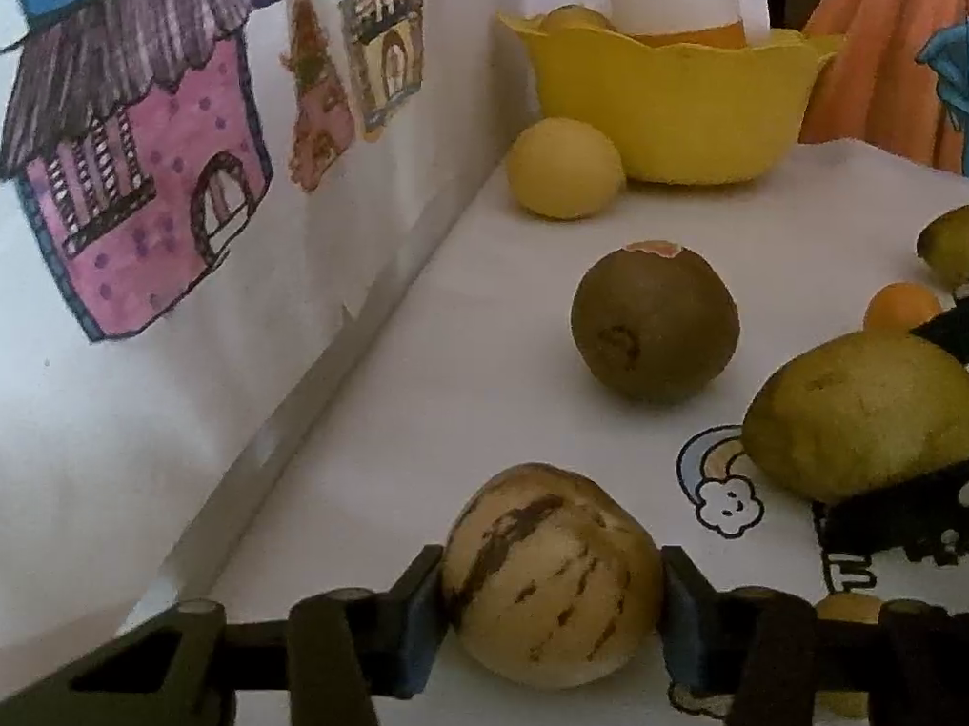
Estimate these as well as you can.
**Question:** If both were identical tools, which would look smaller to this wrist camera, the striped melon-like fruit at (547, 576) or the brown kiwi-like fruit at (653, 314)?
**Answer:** the brown kiwi-like fruit

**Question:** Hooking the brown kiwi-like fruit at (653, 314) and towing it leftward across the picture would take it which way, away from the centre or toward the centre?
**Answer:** toward the centre

